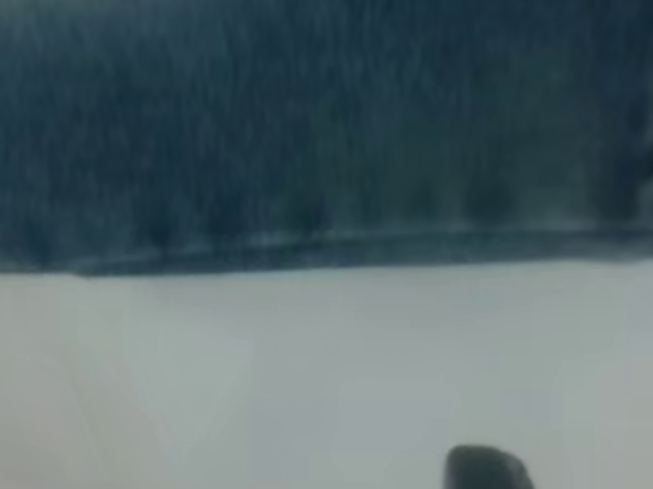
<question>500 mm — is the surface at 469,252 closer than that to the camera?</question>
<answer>Yes</answer>
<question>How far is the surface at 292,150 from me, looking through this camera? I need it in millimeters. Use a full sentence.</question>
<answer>Looking through the camera, the surface at 292,150 is about 209 mm away.</answer>
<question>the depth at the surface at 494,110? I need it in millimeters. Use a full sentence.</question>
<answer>Seen from the camera, the surface at 494,110 lies at a depth of 193 mm.</answer>
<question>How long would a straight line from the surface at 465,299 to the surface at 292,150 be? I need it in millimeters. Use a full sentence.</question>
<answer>distance from the surface at 465,299 to the surface at 292,150 is roughly 40 mm</answer>
